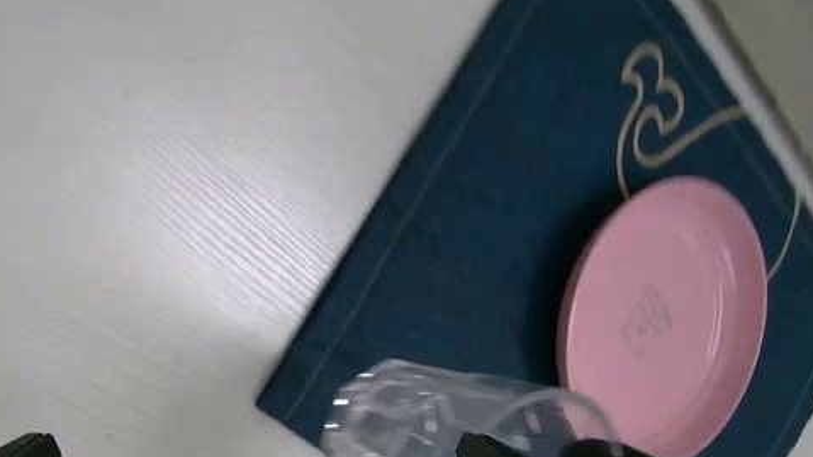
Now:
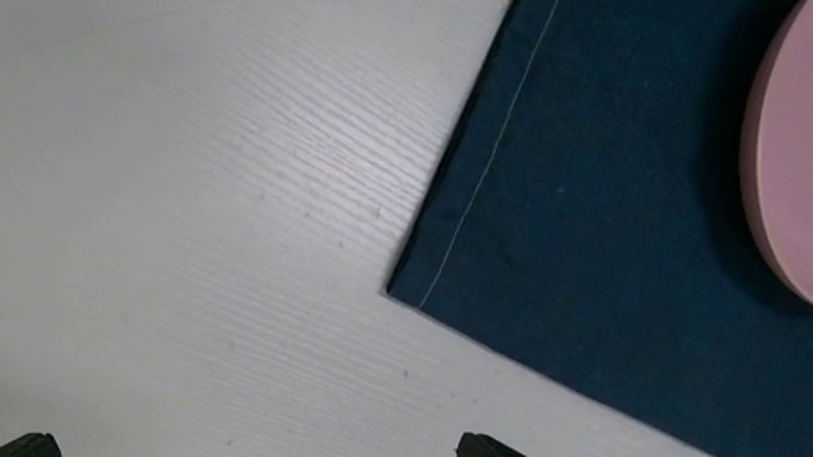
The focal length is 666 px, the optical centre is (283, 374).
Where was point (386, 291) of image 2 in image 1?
[255, 404]
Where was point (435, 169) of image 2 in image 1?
[311, 305]
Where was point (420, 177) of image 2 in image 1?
[297, 310]
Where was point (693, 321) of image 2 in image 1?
hidden
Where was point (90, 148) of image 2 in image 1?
[4, 245]
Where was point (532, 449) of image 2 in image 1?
out of view
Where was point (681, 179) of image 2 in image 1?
[512, 340]
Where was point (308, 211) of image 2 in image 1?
[195, 327]
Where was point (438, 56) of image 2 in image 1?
[325, 213]
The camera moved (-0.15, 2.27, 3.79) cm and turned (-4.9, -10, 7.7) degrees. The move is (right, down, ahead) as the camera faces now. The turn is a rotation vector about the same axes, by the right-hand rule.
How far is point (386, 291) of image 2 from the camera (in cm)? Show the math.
Same point in image 1: (255, 404)
Lens distortion: small
Without the rotation = (255, 404) rotated by (4.9, 10, -7.7) degrees = (372, 343)
Shift in y = 343 - 291 = 52 px
Pixels from centre = 343 - 374 = -31 px
Depth = (focal length * move down - pixels from centre * move ahead) / shift = (666 * 2.27 - (-31) * 3.79) / 52 = (1511.82 - (-117.49)) / 52 = 1629.31 / 52 = 31.3 cm
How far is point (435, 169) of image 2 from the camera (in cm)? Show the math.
Same point in image 1: (311, 305)
Lens distortion: small
Without the rotation = (311, 305) rotated by (4.9, 10, -7.7) degrees = (416, 233)
Shift in y = 233 - 169 = 64 px
Pixels from centre = 233 - 374 = -141 px
Depth = (focal length * move down - pixels from centre * move ahead) / shift = (666 * 2.27 - (-141) * 3.79) / 64 = (1511.82 - (-534.39)) / 64 = 2046.21 / 64 = 32.0 cm
